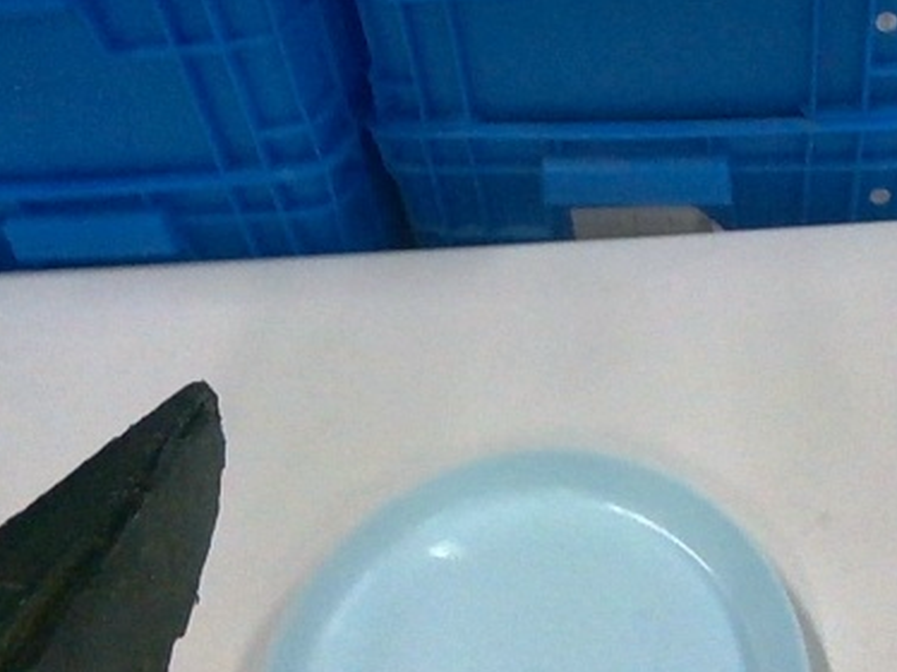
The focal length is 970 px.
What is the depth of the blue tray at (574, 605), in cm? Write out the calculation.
True size: about 18.4 cm
Edge pixels: (289, 605), (795, 605)
Size in the image = 795 - 289 = 506 px
Distance = focal length * true size / size in the image = 970 * 18.4 / 506 = 35.3 cm
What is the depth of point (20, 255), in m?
0.567
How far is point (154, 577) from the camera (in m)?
0.084
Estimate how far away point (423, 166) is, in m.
0.558
